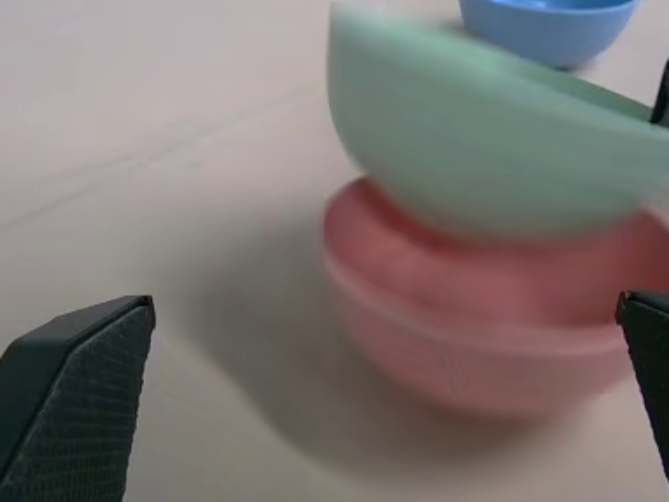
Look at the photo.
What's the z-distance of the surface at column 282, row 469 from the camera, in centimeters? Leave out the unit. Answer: 23.0
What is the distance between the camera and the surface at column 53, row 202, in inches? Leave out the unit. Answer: 14.5
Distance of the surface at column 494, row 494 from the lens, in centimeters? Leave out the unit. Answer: 22.1
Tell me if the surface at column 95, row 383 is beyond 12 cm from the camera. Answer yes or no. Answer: No.
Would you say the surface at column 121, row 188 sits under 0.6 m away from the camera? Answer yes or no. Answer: Yes.
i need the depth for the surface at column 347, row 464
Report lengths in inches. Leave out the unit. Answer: 9.1
